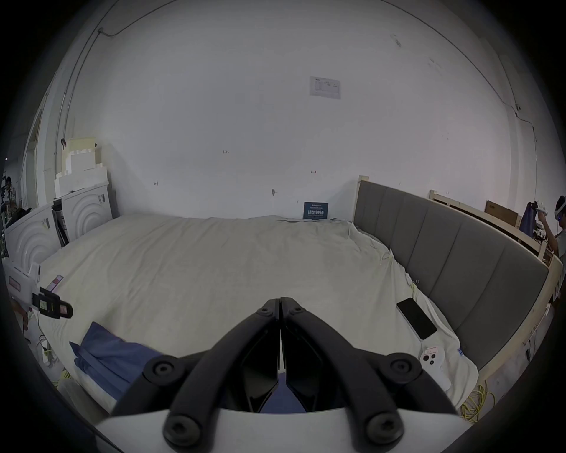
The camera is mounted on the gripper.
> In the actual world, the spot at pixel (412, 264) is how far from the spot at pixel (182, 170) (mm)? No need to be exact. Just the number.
1479
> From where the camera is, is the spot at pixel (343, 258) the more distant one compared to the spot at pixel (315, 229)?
no
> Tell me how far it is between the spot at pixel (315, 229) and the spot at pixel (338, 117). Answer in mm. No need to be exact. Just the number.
796
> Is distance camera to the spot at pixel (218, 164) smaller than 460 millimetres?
no
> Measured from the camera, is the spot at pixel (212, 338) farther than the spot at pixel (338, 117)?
no
